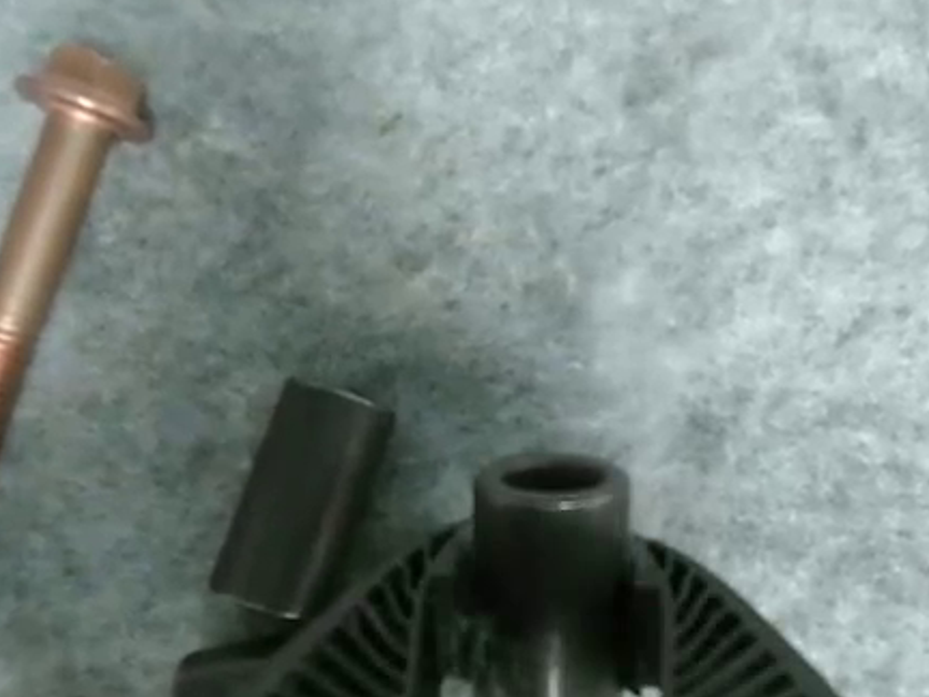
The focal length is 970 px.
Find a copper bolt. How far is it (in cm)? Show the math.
Position in the image: (89, 95)
Opposite edges: (4, 440), (97, 53)
Size in the image = √((97 − 4)² + (440 − 53)²) = 398 px
Actual size ≈ 6.3 cm
Depth = focal length × actual size / size in the image = 970 × 6.3 / 398 = 15.4 cm
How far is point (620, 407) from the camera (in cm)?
15.4
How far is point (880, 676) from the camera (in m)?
0.146
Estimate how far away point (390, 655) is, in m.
0.103
